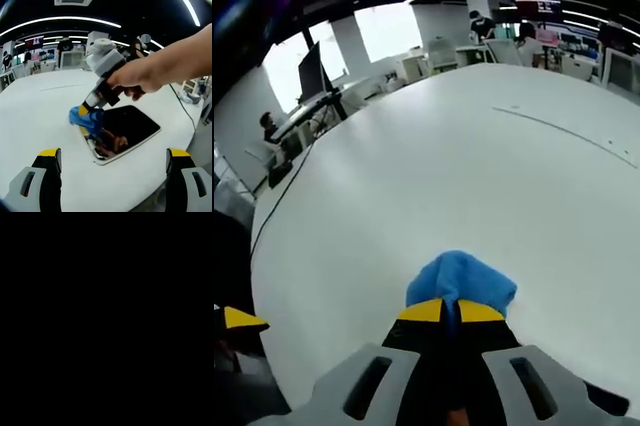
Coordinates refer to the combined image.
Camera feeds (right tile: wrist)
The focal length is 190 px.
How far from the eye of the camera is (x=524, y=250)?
5.58 inches

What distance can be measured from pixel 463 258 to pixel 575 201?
0.139 meters

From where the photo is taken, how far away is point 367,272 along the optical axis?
17.0 centimetres

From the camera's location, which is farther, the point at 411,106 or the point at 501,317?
the point at 411,106

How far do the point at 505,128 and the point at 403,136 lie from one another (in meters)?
0.178

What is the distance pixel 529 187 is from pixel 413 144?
0.624 feet

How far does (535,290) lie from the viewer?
0.119 metres

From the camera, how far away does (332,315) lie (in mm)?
150

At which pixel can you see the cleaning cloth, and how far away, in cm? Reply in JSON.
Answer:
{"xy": [461, 281], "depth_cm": 11.7}

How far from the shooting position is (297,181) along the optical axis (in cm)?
36.0

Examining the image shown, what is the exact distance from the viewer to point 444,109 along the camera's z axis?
35.8 centimetres

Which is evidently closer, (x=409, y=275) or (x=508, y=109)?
(x=409, y=275)

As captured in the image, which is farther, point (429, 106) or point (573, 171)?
point (429, 106)

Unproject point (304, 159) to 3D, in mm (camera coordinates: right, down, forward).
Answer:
(-346, -151, 432)

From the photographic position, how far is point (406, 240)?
0.595 feet

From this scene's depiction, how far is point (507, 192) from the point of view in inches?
7.20

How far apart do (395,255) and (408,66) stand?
4552 mm

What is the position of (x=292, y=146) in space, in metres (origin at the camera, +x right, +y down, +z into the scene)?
(-1.463, -0.722, 1.545)
